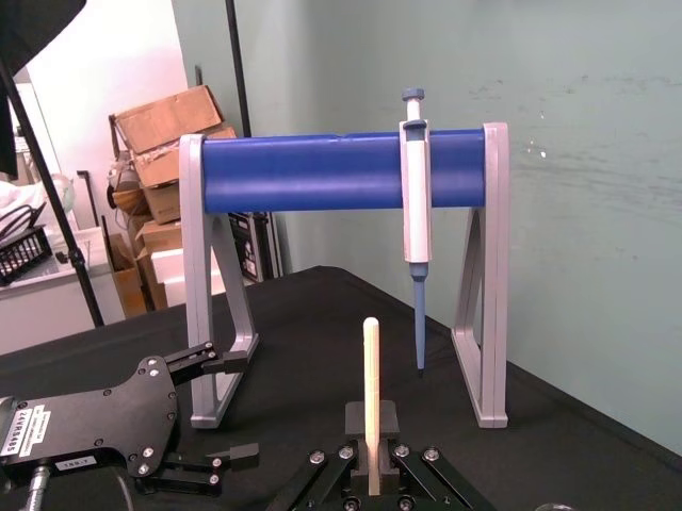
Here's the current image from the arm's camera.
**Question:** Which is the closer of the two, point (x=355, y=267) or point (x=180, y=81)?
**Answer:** point (x=355, y=267)

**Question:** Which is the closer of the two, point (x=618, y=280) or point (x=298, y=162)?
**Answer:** point (x=298, y=162)

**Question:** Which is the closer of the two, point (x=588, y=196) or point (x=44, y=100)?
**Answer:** point (x=588, y=196)

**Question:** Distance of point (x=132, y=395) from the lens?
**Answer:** approximately 28 cm

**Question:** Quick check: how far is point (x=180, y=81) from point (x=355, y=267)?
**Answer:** approximately 171 cm

